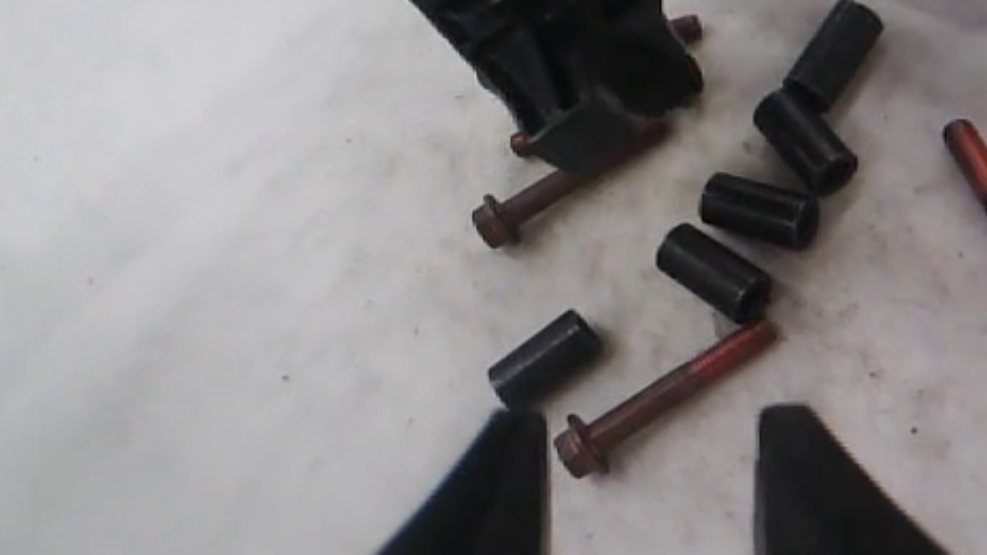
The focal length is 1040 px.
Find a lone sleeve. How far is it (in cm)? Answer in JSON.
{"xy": [547, 358], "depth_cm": 32.7}
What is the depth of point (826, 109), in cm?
33.7
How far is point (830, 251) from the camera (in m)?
0.324
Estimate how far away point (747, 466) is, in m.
0.306
